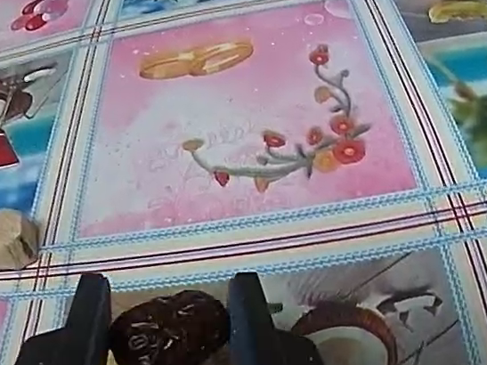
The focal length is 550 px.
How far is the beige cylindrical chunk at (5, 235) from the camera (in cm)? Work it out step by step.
True size ≈ 2.2 cm
Endpoints: (5, 208), (5, 269)
Size in pixels = 269 − 208 = 61 px
Distance from the camera = focal length × true size / size in pixels = 550 × 2.2 / 61 = 19.8 cm
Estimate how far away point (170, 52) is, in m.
0.27
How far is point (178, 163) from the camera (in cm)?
21.2
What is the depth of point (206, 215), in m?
0.19
